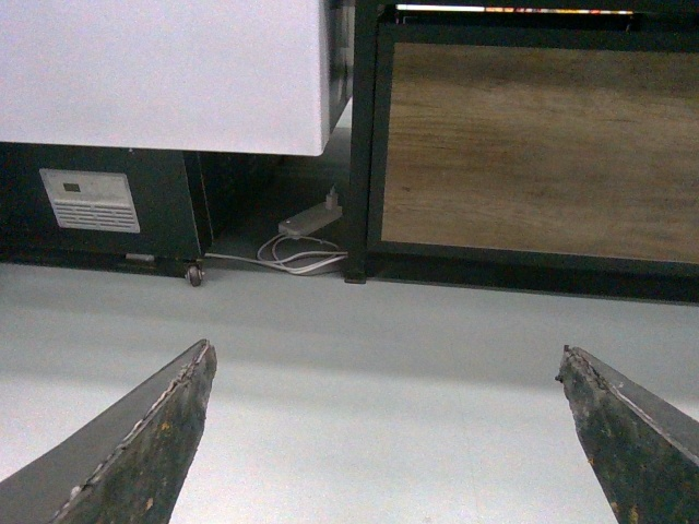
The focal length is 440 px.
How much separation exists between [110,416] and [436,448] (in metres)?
0.72

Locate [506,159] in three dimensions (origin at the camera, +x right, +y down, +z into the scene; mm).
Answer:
(305, -208, 842)

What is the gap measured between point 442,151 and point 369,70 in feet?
0.67

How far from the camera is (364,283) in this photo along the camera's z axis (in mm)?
1051

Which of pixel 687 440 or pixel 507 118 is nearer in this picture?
pixel 687 440

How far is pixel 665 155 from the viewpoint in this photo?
80.7cm

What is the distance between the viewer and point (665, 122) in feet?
2.55

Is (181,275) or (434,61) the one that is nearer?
(434,61)

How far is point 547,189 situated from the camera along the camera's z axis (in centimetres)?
86.4

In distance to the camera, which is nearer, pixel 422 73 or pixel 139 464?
pixel 139 464

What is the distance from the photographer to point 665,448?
0.233 ft

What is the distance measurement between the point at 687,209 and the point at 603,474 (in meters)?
1.00

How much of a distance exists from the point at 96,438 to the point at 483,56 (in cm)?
83.9

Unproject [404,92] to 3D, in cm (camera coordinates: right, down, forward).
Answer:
(10.3, -32.2, 80.0)

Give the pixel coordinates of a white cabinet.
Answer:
(165, 76)

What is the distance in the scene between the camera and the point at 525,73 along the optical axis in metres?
0.76

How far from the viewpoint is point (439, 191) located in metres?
0.89

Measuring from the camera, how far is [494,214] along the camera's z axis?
90.4cm
